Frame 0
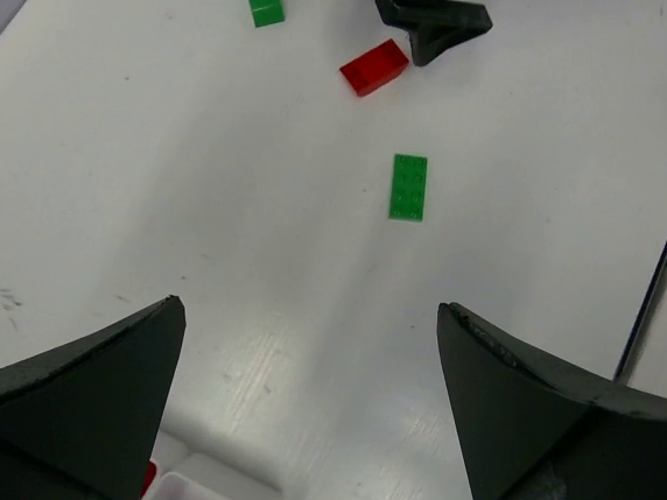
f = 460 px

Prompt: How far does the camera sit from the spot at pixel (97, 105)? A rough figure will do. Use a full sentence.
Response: In this image, the depth of the spot at pixel (97, 105) is roughly 0.46 meters.

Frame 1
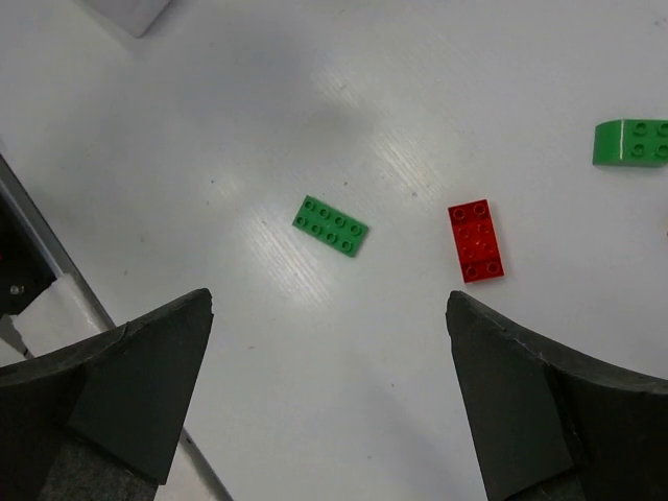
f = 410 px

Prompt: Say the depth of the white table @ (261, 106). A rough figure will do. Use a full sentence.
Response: The white table @ (261, 106) appears at a camera distance of 0.40 meters.

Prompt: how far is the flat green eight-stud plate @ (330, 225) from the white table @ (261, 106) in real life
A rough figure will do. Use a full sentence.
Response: The 3D distance between the white table @ (261, 106) and the flat green eight-stud plate @ (330, 225) comes to 0.14 meters.

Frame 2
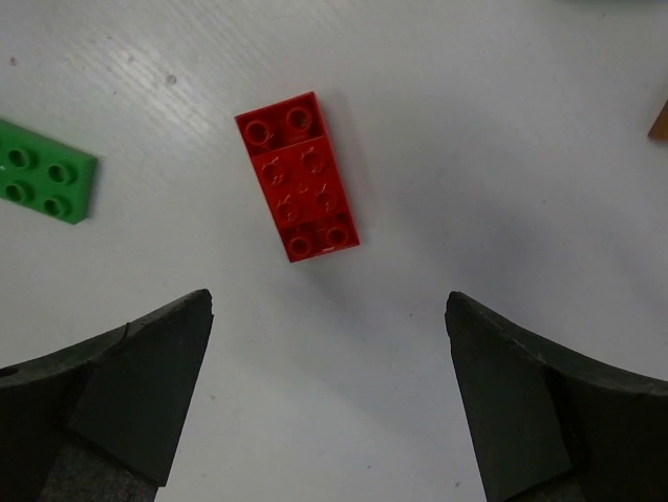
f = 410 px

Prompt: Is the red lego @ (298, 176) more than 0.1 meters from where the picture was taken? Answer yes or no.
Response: Yes.

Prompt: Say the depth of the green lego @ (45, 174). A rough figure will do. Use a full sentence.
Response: The green lego @ (45, 174) sits 0.17 meters from the camera.

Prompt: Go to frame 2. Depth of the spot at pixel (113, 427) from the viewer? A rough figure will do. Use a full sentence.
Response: The camera depth at the spot at pixel (113, 427) is 0.09 meters.

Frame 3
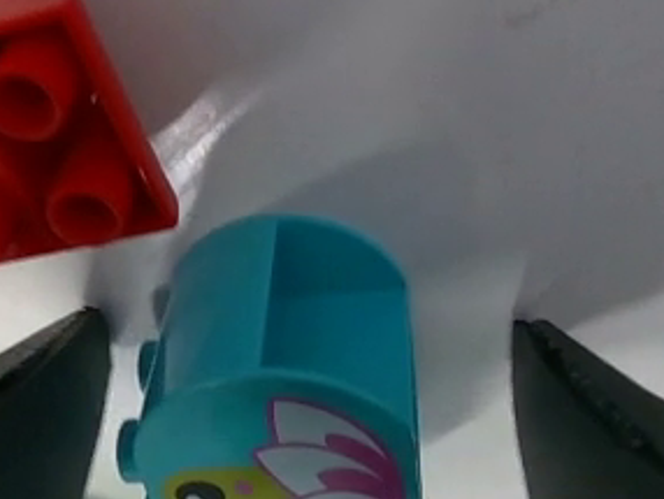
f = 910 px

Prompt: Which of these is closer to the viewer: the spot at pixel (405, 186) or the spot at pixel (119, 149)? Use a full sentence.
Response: From the camera's viewpoint, the closer of the spot at pixel (405, 186) and the spot at pixel (119, 149) is the spot at pixel (119, 149).

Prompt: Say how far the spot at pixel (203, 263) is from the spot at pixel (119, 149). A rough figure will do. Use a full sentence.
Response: The straight-line distance between the spot at pixel (203, 263) and the spot at pixel (119, 149) is 0.03 meters.

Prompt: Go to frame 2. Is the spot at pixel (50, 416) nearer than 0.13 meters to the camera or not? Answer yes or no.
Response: Yes.

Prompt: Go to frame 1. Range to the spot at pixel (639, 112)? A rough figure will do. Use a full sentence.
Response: The range from the camera to the spot at pixel (639, 112) is 0.32 meters.

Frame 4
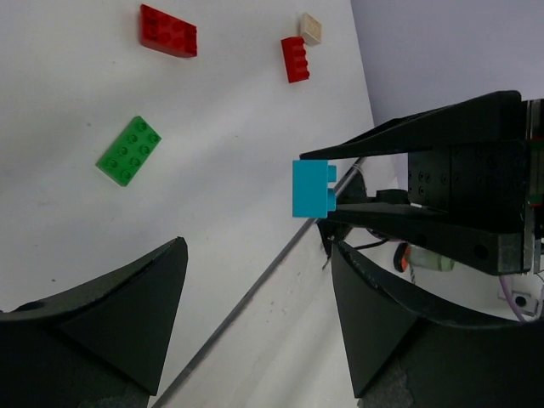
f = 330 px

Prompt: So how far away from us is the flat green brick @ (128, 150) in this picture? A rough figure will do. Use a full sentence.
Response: By my estimate, the flat green brick @ (128, 150) is 0.31 meters from the camera.

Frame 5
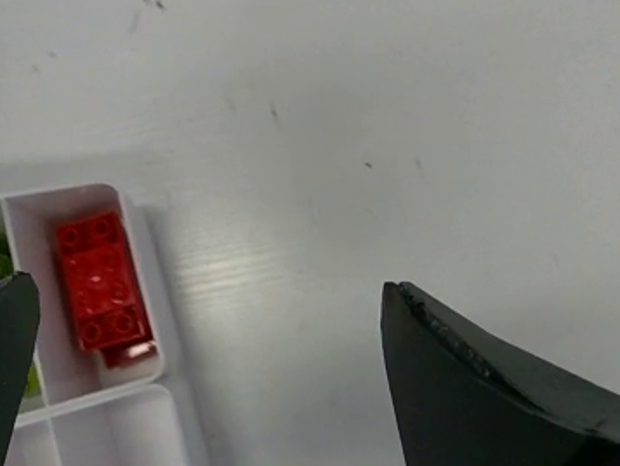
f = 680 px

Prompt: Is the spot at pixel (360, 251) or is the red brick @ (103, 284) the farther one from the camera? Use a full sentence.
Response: Of the two, the spot at pixel (360, 251) and the red brick @ (103, 284), the farther is the spot at pixel (360, 251).

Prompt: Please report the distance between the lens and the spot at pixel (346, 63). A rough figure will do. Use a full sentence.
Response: The distance between the camera and the spot at pixel (346, 63) comes out to 0.39 meters.

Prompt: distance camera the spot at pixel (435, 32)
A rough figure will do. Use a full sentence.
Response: The camera is separated from the spot at pixel (435, 32) by 0.40 meters.

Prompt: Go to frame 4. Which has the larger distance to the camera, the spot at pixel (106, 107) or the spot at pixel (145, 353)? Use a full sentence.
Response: In terms of distance to the camera, between the spot at pixel (106, 107) and the spot at pixel (145, 353) the larger belongs to the spot at pixel (106, 107).

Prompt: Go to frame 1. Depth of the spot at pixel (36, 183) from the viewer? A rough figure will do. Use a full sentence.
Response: Relative to the camera, the spot at pixel (36, 183) sits at a depth of 0.46 meters.

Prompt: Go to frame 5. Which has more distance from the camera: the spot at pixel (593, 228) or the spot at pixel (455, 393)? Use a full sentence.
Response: Of the pair the spot at pixel (455, 393) and the spot at pixel (593, 228), the one farther out is the spot at pixel (593, 228).

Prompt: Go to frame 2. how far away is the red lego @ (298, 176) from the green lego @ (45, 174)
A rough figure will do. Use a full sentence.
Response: A straight line from the green lego @ (45, 174) to the red lego @ (298, 176) would be 0.11 meters long.

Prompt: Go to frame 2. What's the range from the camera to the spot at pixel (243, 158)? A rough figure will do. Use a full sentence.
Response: Along the camera's viewing axis, the spot at pixel (243, 158) is 0.18 meters out.

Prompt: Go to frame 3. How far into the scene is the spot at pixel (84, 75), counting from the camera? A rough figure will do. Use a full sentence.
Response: The z-distance from the camera to the spot at pixel (84, 75) is 0.10 meters.

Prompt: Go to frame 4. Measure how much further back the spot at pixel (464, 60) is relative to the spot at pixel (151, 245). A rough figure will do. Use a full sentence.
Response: The spot at pixel (464, 60) is more remote from the camera than the spot at pixel (151, 245) by 0.30 meters.

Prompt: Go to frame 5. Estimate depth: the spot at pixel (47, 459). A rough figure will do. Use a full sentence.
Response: The camera sees the spot at pixel (47, 459) at a depth of 0.35 meters.

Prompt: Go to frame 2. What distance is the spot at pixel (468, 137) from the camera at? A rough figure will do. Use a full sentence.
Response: The distance between the camera and the spot at pixel (468, 137) comes out to 0.17 meters.

